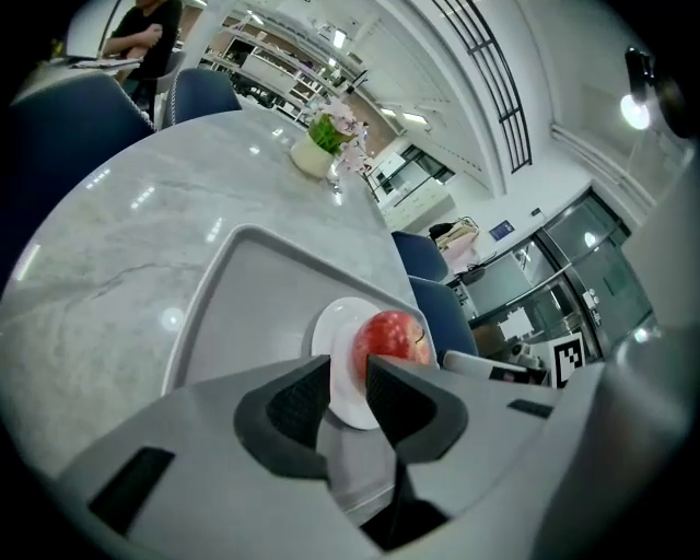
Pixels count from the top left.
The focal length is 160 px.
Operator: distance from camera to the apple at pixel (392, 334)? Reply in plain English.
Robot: The apple at pixel (392, 334) is at a depth of 139 mm.
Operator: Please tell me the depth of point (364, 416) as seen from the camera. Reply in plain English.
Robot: The estimated depth of point (364, 416) from the camera is 146 mm.
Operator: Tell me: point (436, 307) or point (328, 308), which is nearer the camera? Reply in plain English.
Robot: From the camera's viewpoint, the closer of point (436, 307) and point (328, 308) is point (328, 308).
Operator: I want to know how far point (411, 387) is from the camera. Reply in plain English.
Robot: The distance from the camera to point (411, 387) is 65 mm.
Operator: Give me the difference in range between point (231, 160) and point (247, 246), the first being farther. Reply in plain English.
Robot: Behind point (247, 246), at a greater camera distance, sits point (231, 160), by 66 mm.
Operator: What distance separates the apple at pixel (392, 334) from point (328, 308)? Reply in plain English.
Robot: The apple at pixel (392, 334) and point (328, 308) sit about 75 mm from each other.
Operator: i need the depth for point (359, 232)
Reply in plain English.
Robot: The camera is separated from point (359, 232) by 422 mm.
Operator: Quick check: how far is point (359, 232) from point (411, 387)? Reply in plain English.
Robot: As the crow flies, point (359, 232) to point (411, 387) is 395 mm.
